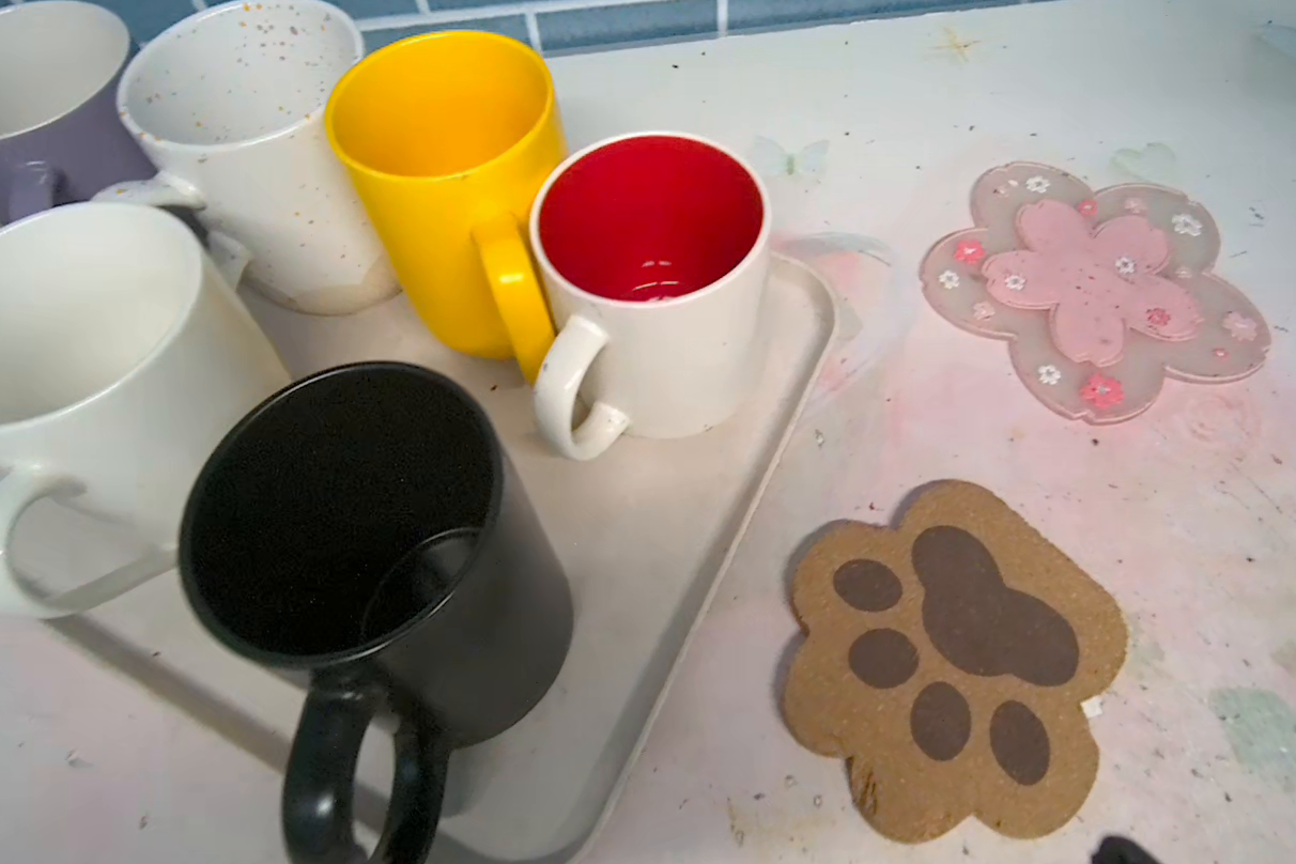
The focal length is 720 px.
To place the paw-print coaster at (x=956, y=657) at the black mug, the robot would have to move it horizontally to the left in the image.
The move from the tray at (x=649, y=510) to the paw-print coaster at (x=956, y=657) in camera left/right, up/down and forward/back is 114 millimeters to the right, 47 millimeters down and 27 millimeters back.
